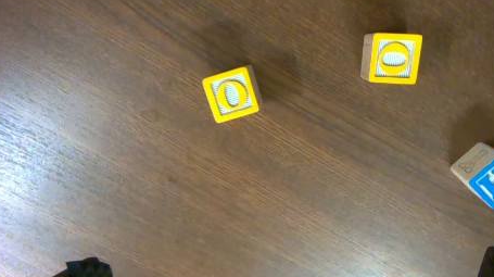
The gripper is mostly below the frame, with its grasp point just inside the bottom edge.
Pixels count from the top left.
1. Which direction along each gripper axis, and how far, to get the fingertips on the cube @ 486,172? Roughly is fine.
Go 14 cm right, 5 cm down and 14 cm forward.
